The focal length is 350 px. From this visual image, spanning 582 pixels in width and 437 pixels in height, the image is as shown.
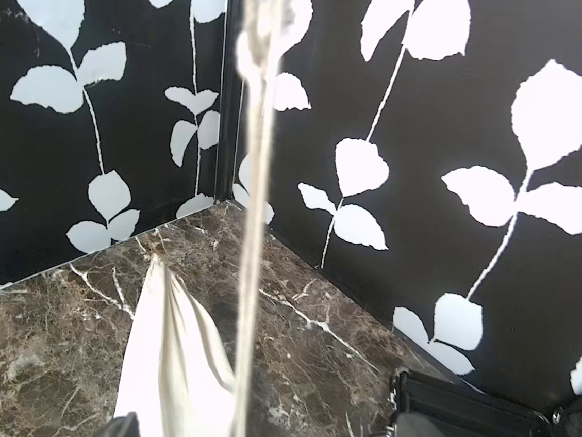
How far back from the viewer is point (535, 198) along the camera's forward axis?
441 mm

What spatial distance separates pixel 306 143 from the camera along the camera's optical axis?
2.104 feet

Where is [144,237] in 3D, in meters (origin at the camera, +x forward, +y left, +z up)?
(0.639, 0.281, -0.034)

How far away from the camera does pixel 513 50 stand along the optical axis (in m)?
0.411

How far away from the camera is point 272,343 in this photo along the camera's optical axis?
20.57 inches

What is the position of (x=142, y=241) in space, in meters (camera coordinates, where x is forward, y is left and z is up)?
(0.628, 0.282, -0.042)

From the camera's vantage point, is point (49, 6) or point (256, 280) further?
point (256, 280)

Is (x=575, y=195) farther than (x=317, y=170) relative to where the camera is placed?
No

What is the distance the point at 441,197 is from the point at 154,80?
0.493m

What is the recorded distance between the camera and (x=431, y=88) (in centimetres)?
47.8

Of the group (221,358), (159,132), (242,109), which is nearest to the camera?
(221,358)

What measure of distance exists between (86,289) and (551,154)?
0.649 m

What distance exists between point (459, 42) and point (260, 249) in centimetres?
42.8

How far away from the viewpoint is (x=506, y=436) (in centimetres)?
47.7

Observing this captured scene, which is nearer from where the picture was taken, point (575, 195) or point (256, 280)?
point (575, 195)

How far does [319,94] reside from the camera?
59.1 cm

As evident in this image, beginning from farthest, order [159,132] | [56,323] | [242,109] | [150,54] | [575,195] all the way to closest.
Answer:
[242,109], [159,132], [150,54], [56,323], [575,195]

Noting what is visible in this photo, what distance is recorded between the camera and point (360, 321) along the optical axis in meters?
0.594

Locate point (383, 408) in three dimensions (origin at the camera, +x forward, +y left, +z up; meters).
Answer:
(0.480, -0.125, -0.245)

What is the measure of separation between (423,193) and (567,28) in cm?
22.5

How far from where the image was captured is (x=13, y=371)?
0.404m

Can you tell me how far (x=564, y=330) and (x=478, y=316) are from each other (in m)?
0.097

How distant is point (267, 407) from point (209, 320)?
0.454 feet
